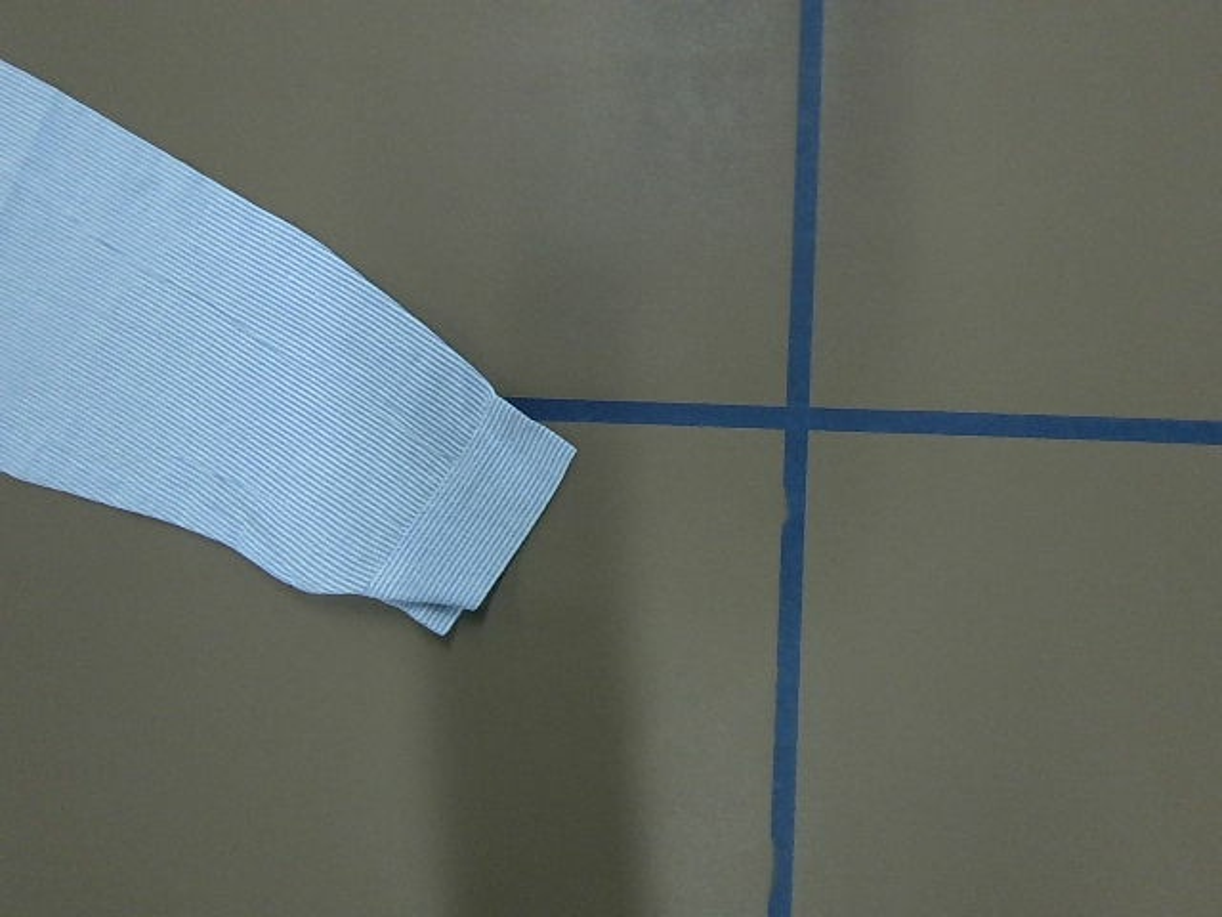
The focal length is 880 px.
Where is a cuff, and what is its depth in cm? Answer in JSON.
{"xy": [468, 533], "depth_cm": 38.7}
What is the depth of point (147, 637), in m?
0.404
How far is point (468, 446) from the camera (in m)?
0.390
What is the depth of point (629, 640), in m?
0.385
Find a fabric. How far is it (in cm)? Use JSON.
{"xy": [205, 377], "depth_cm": 40.5}
